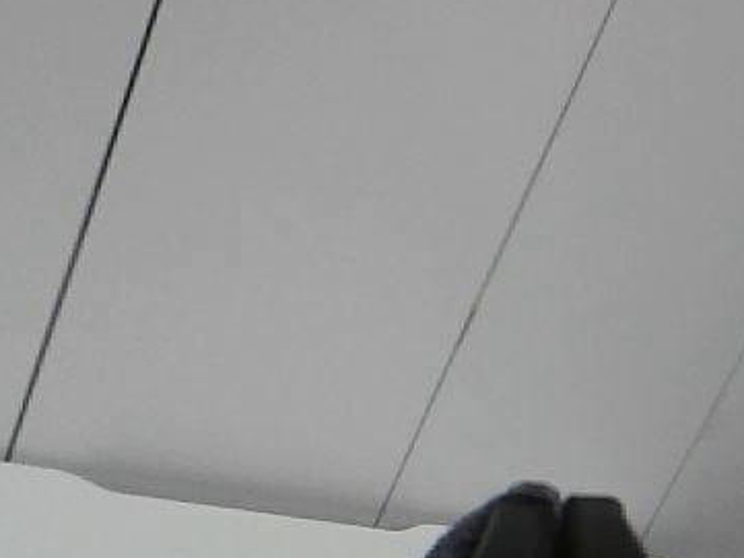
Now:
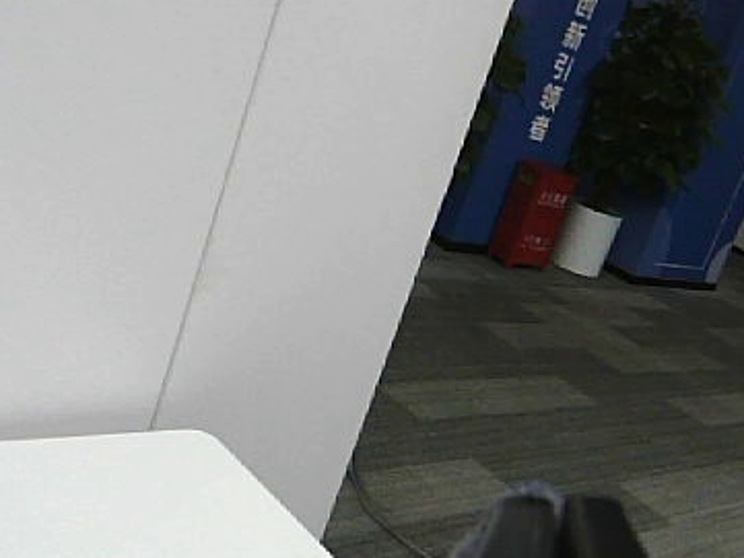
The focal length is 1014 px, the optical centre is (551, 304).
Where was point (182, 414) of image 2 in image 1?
[662, 545]
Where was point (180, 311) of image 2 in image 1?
[683, 452]
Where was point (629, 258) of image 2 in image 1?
out of view
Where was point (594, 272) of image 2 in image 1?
out of view
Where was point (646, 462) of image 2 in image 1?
out of view
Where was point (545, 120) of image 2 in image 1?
out of view
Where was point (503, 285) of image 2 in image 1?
out of view
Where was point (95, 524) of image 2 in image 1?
out of view
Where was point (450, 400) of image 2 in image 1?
out of view
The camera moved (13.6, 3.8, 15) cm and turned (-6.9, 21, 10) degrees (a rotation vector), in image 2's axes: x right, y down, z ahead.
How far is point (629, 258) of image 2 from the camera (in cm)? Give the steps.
Match in image 1: out of view, so can't triangulate
Estimated depth ≈ 624.0 cm
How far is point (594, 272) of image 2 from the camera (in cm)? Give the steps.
Match in image 1: out of view, so can't triangulate
Estimated depth ≈ 591.6 cm
